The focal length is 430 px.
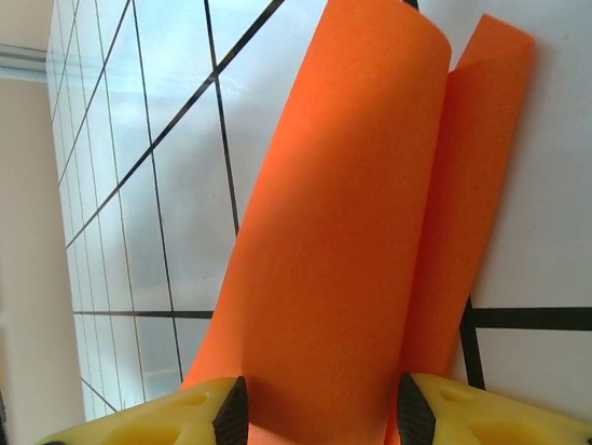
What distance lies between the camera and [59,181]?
2.216ft

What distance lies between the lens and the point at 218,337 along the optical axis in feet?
0.337

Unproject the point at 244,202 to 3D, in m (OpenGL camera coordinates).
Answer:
(-0.020, 0.008, -0.166)

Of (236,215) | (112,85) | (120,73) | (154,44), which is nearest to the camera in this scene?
(236,215)

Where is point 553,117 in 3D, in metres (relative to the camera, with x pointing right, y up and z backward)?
(0.044, 0.018, -0.071)

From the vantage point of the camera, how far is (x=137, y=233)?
304 millimetres

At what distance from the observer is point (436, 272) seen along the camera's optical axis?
0.086 meters

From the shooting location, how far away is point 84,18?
40.5cm

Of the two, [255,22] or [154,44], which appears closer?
[255,22]

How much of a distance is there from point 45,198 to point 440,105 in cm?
76.3

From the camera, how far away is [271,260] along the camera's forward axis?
0.306 feet

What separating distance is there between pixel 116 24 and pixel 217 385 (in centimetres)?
30.5

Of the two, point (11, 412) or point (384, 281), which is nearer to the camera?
point (384, 281)

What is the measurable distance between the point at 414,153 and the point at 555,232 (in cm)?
2.9

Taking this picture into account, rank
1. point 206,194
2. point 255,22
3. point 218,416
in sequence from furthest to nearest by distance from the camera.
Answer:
point 206,194 > point 255,22 > point 218,416

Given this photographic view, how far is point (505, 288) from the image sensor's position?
7.9 centimetres

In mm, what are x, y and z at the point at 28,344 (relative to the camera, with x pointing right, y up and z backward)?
(-412, -187, -662)

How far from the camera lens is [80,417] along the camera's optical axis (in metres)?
0.669

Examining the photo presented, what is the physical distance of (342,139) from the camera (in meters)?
0.086

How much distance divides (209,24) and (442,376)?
16.2cm

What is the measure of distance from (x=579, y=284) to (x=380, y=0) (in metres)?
0.063

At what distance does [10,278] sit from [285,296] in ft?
2.394

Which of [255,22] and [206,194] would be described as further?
[206,194]
